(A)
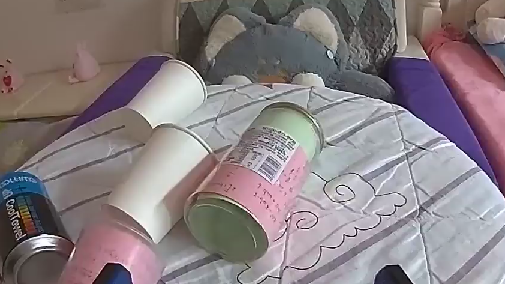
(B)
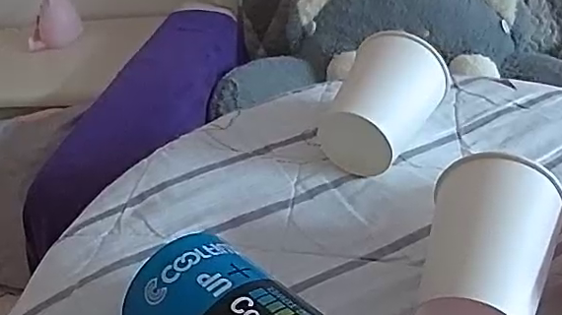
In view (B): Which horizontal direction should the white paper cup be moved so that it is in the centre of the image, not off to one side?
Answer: left
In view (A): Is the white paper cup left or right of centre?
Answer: left
